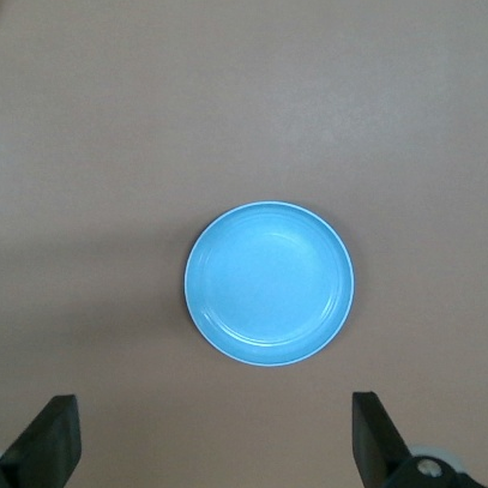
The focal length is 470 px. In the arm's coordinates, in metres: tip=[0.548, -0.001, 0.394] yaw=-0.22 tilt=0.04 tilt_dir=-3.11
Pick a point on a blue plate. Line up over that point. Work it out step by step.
Blue plate: at (270, 273)
Spot straight below the gripper: (249, 239)
Offset right in the picture: about 0.025 m
Offset up in the picture: about -0.043 m
Picture right, in the arm's axes = (cos(yaw), sin(yaw)) = (cos(-0.22), sin(-0.22)) = (0.976, -0.218)
Picture up, in the arm's axes = (-sin(yaw), cos(yaw)) = (0.218, 0.976)
Move = offset right * picture right + offset up * picture up = 0.025 * (0.976, -0.218) + (-0.043) * (0.218, 0.976) = (0.015, -0.047) m
New position = tip + move = (0.548, -0.001) + (0.015, -0.047) = (0.563, -0.048) m
Distance to move = sqrt(0.015^2 + (-0.047)^2) = 0.049 m
Lined up before the move (within 0.02 m)? 0.049 >= 0.02, so no
